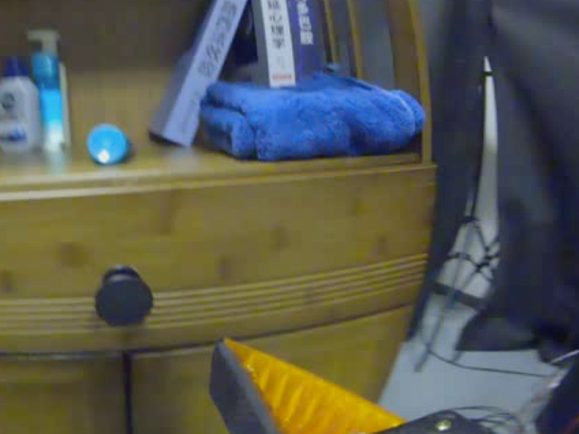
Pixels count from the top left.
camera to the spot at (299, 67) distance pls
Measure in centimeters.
50.8 cm
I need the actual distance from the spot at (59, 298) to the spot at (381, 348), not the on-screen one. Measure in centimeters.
30.5 cm
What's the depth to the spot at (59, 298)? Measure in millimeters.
281 mm
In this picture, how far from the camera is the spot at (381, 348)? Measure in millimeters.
424 mm
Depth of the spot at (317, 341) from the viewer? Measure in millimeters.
384 mm
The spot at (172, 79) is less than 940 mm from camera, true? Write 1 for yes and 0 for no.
1
